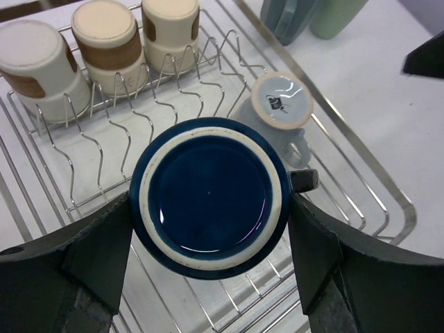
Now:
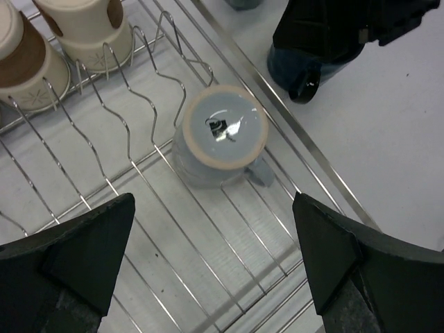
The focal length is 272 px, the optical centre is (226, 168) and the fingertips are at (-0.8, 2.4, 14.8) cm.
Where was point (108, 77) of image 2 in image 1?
[178, 79]
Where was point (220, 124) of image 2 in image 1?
[276, 100]
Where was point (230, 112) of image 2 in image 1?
[284, 90]
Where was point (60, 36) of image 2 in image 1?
[152, 41]
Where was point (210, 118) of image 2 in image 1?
[269, 94]
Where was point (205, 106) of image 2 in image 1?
[265, 86]
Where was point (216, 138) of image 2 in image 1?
[273, 109]
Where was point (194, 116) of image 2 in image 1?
[259, 91]
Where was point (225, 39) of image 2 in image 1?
[278, 50]
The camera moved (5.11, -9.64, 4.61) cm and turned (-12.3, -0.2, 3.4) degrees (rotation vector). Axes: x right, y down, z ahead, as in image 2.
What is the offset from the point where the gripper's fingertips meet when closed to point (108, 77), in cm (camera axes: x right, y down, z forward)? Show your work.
In image 1: (178, 79)
Lens distortion: small
With the camera's turn undone = (178, 79) rotated by (12.3, 0.2, -3.4) degrees = (167, 12)
Disparity in y = 12 - 77 = -65 px
Pixels from centre = 12 - 168 = -156 px
Depth = (focal length * move down - pixels from centre * move ahead) / disparity = (272 * (-9.64) - (-156) * 4.61) / (-65) = (-2622.08 - (-719.16)) / (-65) = -1902.92 / (-65) = 29.3 cm
Right of the camera ≈ -12.8 cm
Down from the camera ≈ -9.9 cm
Offset = (right, down, depth) - fingertips = (-12.8, -9.9, 29.3) - (-0.8, 2.4, 14.8) = (-12.0, -12.3, 14.5) cm
Would closing now pinch that exact spot? no
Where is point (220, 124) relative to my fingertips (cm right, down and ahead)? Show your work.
In image 1: (276, 100)
Lens distortion: small
With the camera's turn undone = (276, 100) rotated by (12.3, 0.2, -3.4) degrees = (275, 30)
Disparity in y = 30 - 124 = -94 px
Pixels from centre = 30 - 168 = -138 px
Depth = (focal length * move down - pixels from centre * move ahead) / disparity = (272 * (-9.64) - (-138) * 4.61) / (-94) = (-2622.08 - (-636.18)) / (-94) = -1985.9 / (-94) = 21.1 cm
Right of the camera = (x - centre x) * depth / focal length = (220 - 226) * 21.1 / 272 = -0.5 cm
Down from the camera = (y - centre y) * depth / focal length = (124 - 168) * 21.1 / 272 = -3.4 cm
Offset = (right, down, depth) - fingertips = (-0.5, -3.4, 21.1) - (-0.8, 2.4, 14.8) = (0.3, -5.8, 6.3) cm
Would closing now pinch that exact spot? no
